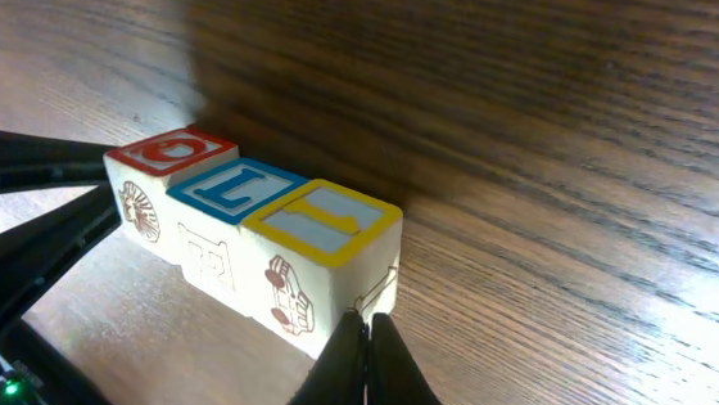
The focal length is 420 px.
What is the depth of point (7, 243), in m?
0.13
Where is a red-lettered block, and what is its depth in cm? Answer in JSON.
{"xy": [168, 157], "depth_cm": 12.5}
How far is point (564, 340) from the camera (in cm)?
10.3
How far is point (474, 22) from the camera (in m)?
0.09
